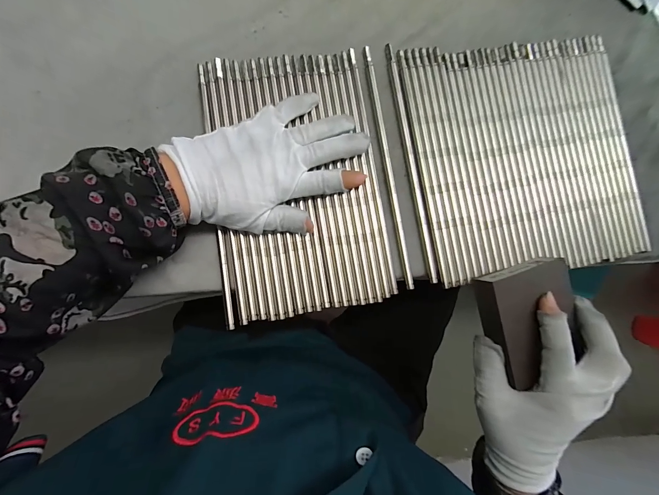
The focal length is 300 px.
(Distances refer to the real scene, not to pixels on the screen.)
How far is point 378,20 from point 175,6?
19.6 centimetres

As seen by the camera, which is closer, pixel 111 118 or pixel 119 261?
pixel 119 261

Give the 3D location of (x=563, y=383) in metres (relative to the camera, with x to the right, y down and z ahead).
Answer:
(0.162, 0.094, 0.209)

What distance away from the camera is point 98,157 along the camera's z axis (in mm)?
193

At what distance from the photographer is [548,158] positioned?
315 mm

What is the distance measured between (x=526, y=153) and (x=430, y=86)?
121 mm

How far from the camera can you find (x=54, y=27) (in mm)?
265

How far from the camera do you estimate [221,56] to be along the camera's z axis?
0.282 meters

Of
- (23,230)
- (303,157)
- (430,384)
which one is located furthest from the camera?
(430,384)

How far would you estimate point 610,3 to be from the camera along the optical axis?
35.8cm

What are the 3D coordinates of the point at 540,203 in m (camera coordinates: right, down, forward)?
(0.214, -0.045, 0.308)

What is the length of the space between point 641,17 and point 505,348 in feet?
1.447

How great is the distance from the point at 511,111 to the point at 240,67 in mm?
275

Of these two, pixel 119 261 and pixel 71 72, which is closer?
pixel 119 261

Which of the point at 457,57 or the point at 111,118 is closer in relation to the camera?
the point at 111,118

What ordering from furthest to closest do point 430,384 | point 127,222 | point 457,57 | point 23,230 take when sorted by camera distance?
point 430,384
point 457,57
point 127,222
point 23,230

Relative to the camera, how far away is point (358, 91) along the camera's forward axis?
0.295m

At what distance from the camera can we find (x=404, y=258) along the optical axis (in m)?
0.283

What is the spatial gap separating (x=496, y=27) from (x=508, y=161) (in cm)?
15.1

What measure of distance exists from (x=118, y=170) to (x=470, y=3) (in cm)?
38.0

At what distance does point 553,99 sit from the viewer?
1.060ft

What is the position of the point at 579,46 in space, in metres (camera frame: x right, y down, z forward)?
(0.276, -0.222, 0.334)

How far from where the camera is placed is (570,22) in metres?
0.341
